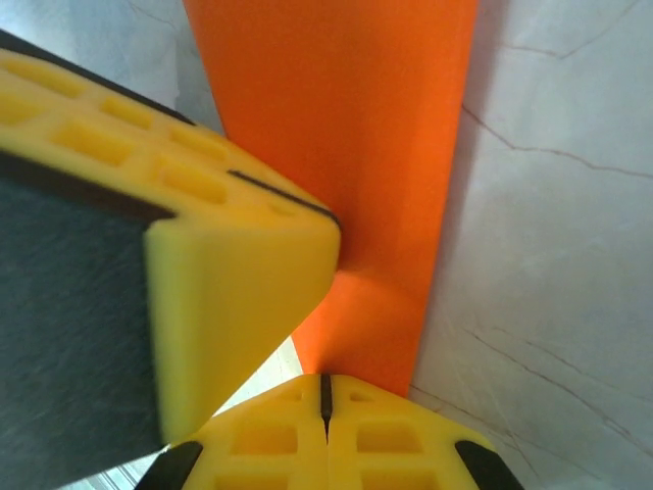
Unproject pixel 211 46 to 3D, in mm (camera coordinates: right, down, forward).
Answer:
(-22, -40, 80)

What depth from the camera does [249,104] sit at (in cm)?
8.0

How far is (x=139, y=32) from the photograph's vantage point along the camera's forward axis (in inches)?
3.67

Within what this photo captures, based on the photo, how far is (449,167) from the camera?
6.2 cm

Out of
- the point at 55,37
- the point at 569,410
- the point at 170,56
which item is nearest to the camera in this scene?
the point at 569,410

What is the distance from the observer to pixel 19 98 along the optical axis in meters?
0.049

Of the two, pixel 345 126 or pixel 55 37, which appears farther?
pixel 55 37

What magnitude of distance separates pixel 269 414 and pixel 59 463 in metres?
0.032

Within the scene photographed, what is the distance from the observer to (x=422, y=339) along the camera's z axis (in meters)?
0.076

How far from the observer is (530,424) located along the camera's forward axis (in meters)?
0.069

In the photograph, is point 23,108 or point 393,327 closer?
point 23,108

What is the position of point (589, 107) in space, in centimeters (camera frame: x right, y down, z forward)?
(3.4, -1.7, 5.0)

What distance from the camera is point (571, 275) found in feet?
0.188

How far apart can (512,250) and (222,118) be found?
0.202ft

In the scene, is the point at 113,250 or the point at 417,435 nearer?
the point at 113,250

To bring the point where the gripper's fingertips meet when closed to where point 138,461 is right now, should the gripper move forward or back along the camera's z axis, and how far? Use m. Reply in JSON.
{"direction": "forward", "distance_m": 0.098}

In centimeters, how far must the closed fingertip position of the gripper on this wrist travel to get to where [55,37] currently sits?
12.5

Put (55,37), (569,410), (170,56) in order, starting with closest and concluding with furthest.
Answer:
(569,410), (170,56), (55,37)

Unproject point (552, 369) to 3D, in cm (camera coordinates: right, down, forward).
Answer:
(3.7, 2.0, 6.3)

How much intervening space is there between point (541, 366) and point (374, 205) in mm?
38

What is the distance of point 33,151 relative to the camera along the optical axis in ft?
0.133

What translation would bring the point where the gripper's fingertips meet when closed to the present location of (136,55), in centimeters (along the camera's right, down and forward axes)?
(-4.6, -8.1, 0.4)

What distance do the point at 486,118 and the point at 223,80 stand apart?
0.170 ft

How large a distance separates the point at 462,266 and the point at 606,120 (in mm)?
28

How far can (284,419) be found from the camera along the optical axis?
0.232 feet

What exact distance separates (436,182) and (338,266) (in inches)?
1.01

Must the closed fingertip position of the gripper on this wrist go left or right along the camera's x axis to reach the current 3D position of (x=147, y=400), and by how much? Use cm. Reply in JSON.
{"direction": "left", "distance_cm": 2.3}
